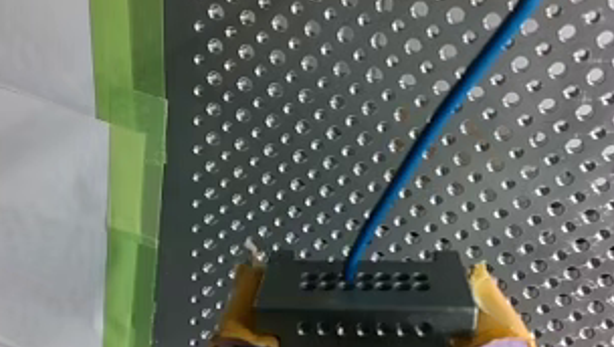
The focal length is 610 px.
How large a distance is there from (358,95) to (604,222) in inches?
6.49

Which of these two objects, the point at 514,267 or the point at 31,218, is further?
the point at 31,218

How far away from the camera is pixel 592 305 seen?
0.370 m

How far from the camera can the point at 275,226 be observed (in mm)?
415

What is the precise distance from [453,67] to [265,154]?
132mm

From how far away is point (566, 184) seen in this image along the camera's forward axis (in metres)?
0.347

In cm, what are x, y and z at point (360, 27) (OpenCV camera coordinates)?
(3.1, -8.4, 35.0)

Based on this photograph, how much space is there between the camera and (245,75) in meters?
0.382

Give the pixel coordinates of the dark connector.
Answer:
(366, 295)

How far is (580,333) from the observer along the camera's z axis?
37.8 cm

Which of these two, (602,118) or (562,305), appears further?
(562,305)

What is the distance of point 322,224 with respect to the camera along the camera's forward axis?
40.4cm

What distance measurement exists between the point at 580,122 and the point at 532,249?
8.6 cm

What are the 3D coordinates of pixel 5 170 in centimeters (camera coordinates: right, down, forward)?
(-22.3, -0.2, 47.5)

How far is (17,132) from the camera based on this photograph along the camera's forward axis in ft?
1.493

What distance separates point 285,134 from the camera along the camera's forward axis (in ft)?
1.274

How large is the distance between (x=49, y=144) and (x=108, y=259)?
9.3 cm

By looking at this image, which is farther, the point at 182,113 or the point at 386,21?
the point at 182,113
